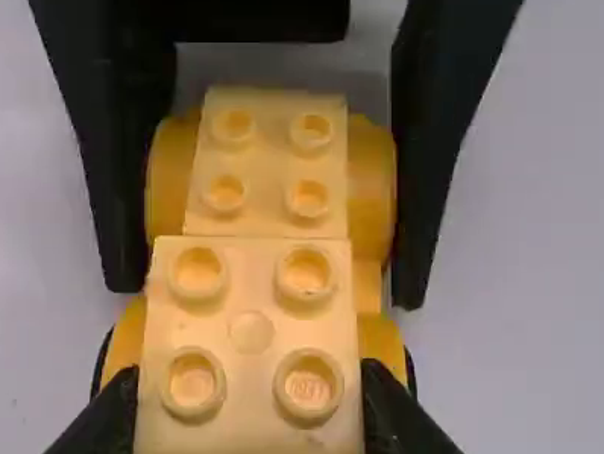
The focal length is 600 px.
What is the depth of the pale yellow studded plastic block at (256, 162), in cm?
11.9
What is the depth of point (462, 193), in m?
0.166
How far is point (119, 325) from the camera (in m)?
0.113
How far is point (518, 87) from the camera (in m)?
0.186
